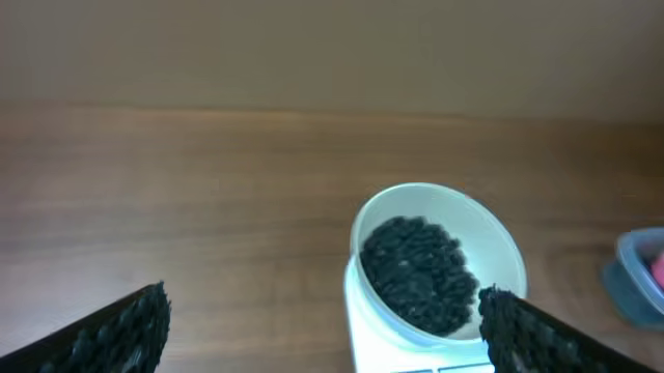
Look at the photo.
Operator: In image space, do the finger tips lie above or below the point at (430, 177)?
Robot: below
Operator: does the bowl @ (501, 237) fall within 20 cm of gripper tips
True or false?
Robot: false
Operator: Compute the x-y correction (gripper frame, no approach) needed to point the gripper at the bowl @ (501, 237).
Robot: 17.7 cm to the right, then 13.0 cm down
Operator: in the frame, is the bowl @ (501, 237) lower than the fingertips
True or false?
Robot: false
